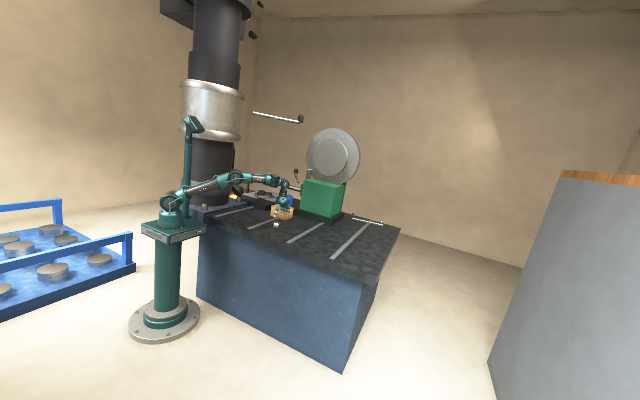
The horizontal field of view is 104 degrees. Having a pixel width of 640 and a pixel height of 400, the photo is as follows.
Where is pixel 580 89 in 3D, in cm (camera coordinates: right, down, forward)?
(391.3, -166.0, 379.4)

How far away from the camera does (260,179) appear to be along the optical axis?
1.866 metres

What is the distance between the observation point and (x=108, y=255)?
95.47 inches

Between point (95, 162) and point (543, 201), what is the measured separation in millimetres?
6973

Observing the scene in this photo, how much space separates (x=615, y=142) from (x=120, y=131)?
24.244ft

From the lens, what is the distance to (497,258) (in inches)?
179.26

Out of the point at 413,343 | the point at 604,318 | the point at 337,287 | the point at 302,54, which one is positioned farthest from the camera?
the point at 302,54

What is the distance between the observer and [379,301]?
272.2cm

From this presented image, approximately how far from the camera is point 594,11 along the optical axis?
361.8cm

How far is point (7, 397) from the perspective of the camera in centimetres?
132.1

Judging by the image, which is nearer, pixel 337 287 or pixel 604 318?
pixel 604 318

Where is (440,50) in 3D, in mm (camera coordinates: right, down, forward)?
(2123, -2634, 4449)

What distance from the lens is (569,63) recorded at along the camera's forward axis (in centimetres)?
380.2

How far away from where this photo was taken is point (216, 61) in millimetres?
1883

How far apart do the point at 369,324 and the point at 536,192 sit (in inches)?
151.69

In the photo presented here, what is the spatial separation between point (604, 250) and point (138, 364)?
2648 mm

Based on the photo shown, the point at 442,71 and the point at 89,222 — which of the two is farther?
the point at 442,71

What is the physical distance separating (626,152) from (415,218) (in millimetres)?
3093

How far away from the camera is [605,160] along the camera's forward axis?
3.794m

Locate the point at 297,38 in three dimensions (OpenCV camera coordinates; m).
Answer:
(-0.489, -3.513, 5.494)

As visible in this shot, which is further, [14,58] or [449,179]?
[449,179]

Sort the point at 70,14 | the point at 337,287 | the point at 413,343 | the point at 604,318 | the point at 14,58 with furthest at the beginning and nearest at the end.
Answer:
the point at 70,14
the point at 14,58
the point at 413,343
the point at 337,287
the point at 604,318

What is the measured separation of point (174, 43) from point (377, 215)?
4.823 meters
